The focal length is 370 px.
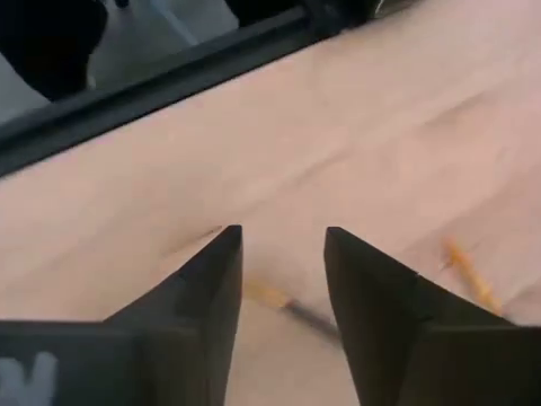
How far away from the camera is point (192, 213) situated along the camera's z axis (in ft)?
0.50

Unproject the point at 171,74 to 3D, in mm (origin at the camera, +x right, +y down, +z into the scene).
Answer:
(-44, -57, 160)

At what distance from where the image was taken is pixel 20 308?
0.435ft

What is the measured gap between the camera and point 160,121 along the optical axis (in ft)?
0.51

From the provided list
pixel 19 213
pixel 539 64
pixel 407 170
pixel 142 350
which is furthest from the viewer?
pixel 539 64

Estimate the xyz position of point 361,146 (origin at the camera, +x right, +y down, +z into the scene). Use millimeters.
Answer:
(42, -27, 172)

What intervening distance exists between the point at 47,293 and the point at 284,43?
0.490ft

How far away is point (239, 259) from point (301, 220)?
0.248 ft

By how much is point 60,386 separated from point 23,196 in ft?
0.43

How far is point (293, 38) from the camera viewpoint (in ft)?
0.57

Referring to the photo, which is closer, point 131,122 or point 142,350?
point 142,350

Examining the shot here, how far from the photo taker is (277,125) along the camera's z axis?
0.543 ft

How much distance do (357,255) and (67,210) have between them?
0.383ft

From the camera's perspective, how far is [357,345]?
83 mm

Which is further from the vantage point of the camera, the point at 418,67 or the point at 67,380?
the point at 418,67

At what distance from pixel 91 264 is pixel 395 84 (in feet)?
0.53

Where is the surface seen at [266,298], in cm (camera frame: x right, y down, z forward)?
(-0.2, 4.0, 15.2)

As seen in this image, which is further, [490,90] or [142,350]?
[490,90]

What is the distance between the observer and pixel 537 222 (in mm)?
183

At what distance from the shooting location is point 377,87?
0.587ft

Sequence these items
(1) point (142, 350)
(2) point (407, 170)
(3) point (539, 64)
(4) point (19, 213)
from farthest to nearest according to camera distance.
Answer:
(3) point (539, 64), (2) point (407, 170), (4) point (19, 213), (1) point (142, 350)

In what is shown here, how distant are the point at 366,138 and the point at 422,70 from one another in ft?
0.16

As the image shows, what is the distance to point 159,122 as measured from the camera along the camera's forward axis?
0.15m
